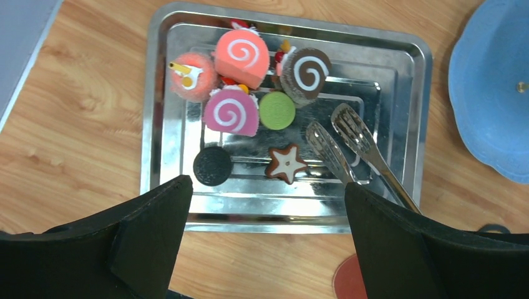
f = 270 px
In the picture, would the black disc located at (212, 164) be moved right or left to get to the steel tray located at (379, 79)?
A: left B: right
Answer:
B
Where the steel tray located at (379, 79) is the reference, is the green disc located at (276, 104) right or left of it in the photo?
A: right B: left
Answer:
B
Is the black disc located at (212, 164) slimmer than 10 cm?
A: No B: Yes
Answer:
B
